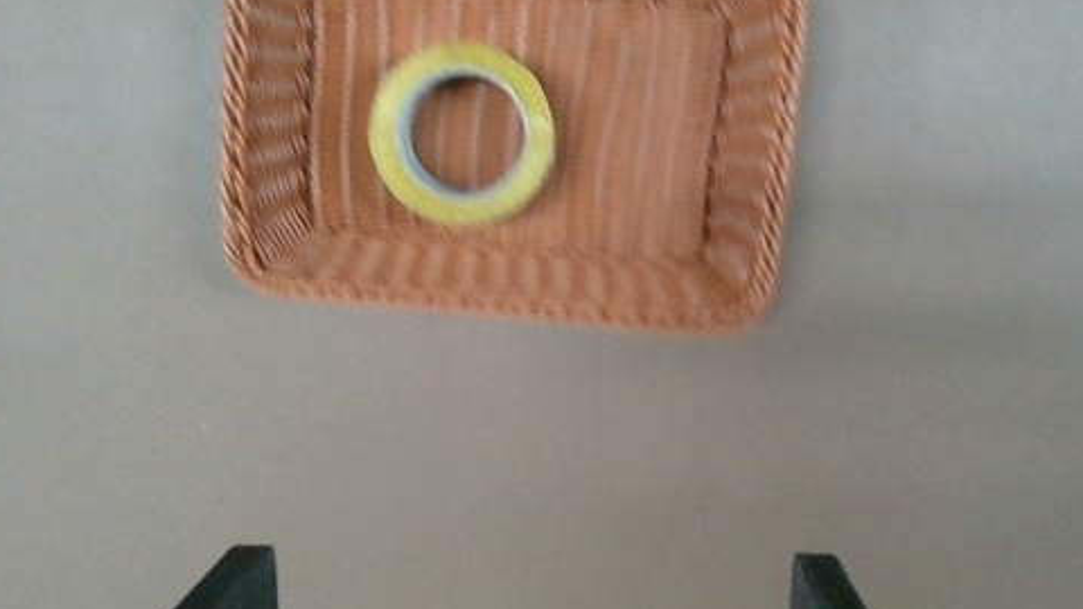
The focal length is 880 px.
1. is the tape at pixel x=441, y=64 over 5 centimetres wide
Format: JSON
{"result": true}
2. Now find how far the tape at pixel x=441, y=64 is from the brown basket at pixel x=657, y=30. (Unit: centimeters) Format: JSON
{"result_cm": 14.5}
